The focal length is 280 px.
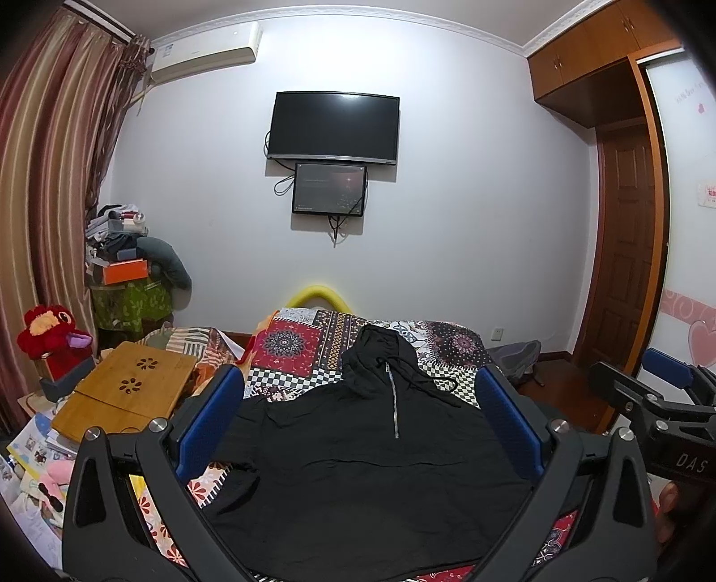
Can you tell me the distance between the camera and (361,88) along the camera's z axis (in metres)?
1.29

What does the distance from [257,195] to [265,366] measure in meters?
1.12

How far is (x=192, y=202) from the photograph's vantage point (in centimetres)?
139.5

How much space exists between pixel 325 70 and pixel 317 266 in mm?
1211

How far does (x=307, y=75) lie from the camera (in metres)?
1.25

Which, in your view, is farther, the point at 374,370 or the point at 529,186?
the point at 529,186

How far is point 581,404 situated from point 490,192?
4.940 feet

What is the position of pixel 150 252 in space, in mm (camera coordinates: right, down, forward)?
(-1123, -203, 1162)

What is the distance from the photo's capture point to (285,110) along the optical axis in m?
1.25

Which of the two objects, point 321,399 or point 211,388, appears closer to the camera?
point 211,388

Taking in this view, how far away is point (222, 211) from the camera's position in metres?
1.43

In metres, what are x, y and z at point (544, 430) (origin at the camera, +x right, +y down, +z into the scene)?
(0.059, 0.045, 0.064)

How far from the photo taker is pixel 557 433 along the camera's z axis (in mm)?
61

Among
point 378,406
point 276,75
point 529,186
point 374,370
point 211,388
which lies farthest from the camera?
point 529,186

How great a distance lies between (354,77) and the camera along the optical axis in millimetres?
1268

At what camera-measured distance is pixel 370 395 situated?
0.54 metres

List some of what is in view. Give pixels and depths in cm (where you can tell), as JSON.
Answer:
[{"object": "television", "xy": [332, 126], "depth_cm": 129.1}, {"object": "red plush toy", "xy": [49, 340]}, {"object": "smaller screen", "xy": [328, 187], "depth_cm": 137.3}, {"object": "short metal zip", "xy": [394, 402], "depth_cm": 52.1}, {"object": "yellow foam tube", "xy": [319, 295], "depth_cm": 157.5}, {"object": "black hoodie", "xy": [371, 452], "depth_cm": 39.8}]

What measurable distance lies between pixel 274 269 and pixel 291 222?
0.28 metres
